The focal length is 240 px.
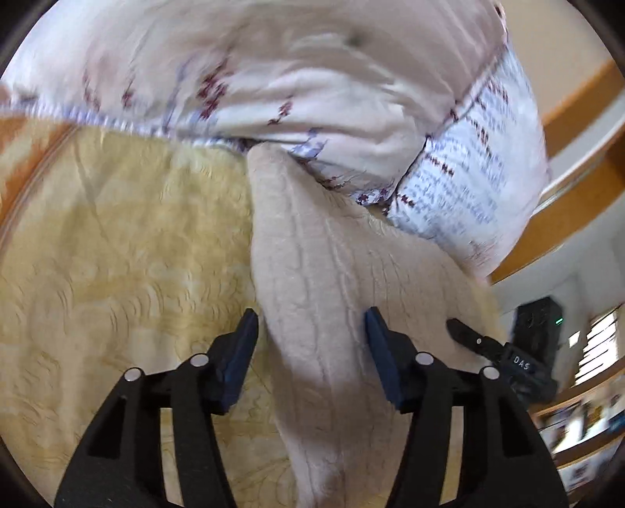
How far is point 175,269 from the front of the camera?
0.122 metres

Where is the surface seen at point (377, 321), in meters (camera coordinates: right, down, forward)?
(0.032, 0.031, 0.109)

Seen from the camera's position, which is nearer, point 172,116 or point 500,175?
point 172,116

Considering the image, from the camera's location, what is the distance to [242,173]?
180 mm

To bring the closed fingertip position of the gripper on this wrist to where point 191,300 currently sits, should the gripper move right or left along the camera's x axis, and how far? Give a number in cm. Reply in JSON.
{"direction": "left", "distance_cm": 6.5}

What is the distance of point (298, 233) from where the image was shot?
13.6 cm

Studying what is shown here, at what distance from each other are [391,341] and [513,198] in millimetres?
378

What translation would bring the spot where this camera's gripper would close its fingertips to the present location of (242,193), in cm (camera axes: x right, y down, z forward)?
(-5.2, -8.2, 4.3)

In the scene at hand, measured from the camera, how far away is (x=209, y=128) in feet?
0.498

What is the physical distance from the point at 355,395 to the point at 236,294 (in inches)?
3.43

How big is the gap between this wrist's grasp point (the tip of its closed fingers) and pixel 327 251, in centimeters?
3.9

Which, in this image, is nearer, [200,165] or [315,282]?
[315,282]

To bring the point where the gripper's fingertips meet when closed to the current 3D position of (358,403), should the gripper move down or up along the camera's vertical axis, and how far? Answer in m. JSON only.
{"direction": "down", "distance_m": 0.037}

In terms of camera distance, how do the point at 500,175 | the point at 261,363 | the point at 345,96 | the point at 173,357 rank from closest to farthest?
1. the point at 173,357
2. the point at 261,363
3. the point at 345,96
4. the point at 500,175

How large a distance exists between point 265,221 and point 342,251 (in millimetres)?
50

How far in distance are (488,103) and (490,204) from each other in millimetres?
150

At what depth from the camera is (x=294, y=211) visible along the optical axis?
14.3cm

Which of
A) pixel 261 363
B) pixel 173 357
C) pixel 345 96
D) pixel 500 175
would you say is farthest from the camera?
pixel 500 175

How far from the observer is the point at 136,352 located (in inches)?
3.47

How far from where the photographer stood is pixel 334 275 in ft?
0.424

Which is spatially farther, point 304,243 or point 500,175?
point 500,175

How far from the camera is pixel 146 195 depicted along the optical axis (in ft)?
0.423

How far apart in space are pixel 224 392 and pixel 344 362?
5.9cm

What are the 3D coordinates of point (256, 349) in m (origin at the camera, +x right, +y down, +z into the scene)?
(-0.031, 0.053, 0.126)

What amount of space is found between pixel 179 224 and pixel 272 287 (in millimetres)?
75

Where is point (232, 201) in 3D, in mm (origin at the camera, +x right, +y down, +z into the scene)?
(-57, -39, 165)

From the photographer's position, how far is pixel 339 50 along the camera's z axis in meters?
0.127
